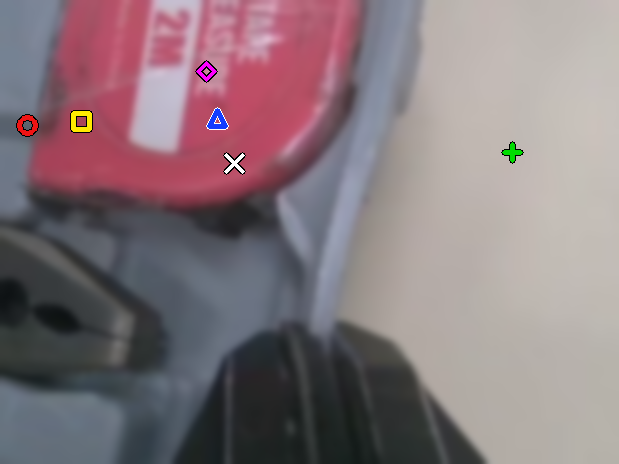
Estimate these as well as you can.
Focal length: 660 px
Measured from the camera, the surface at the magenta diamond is 108 millimetres away.
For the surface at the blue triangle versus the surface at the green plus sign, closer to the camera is the surface at the blue triangle.
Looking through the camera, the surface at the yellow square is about 113 millimetres away.
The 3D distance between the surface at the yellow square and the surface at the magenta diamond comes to 24 millimetres.
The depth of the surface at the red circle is 127 millimetres.
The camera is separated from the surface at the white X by 102 millimetres.
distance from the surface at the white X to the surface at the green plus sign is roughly 63 millimetres
